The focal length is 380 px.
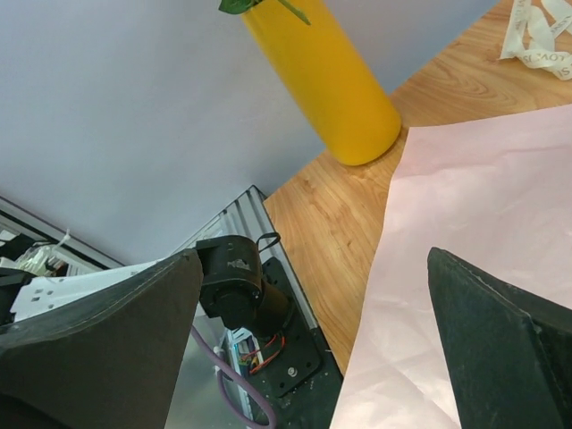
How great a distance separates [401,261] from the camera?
0.428m

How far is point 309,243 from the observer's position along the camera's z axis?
564 mm

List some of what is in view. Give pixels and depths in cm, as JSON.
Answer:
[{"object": "yellow plastic tube vase", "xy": [324, 76], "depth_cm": 48.9}]

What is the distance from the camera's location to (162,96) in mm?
618

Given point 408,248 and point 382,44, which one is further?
point 382,44

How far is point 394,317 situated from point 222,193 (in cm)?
44.5

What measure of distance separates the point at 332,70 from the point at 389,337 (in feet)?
1.084

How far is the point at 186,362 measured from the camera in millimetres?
565

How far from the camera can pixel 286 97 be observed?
0.674 metres

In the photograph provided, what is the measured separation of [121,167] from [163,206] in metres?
0.103

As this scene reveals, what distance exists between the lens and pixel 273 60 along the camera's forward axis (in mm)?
492

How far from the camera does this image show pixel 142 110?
0.622m

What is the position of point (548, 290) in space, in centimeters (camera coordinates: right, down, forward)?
(23.9, 6.9, 33.0)

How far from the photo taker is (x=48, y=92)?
1.876ft

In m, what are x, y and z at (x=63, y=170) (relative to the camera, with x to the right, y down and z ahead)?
(-0.355, -0.071, 0.638)

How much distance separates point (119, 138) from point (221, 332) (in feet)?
1.141

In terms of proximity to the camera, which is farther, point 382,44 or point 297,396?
point 382,44

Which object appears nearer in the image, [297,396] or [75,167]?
[297,396]
